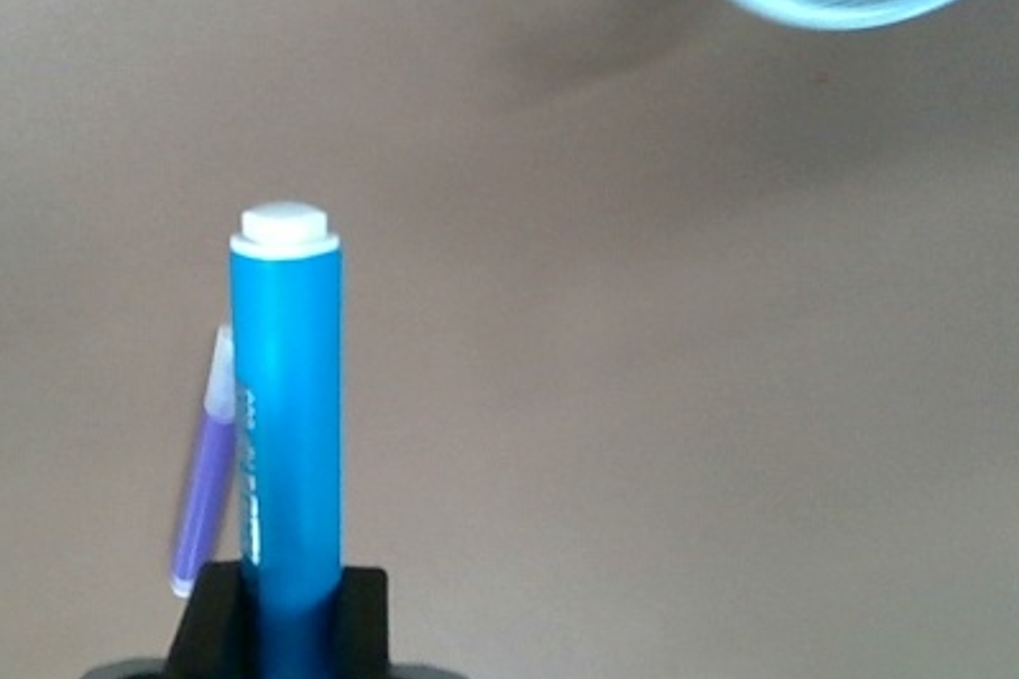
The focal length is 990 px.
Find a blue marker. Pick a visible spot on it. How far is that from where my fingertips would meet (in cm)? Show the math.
Where the fingertips would meet: pixel (298, 626), depth ≈ 16.4 cm
Blue marker: pixel (287, 251), depth ≈ 13.3 cm
Ahead = object depth - fingertip depth = 13.3 - 16.4 = -3.1 cm
Right of the fingertips ≈ 0.1 cm
Down from the fingertips ≈ -6.2 cm
Distance = sqrt(ahead^2 + right^2 + down^2) = sqrt((-3.1)^2 + 0.1^2 + (-6.2)^2) = 6.9 cm
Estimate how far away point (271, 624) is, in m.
0.144
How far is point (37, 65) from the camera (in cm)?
34.3
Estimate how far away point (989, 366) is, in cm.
37.5
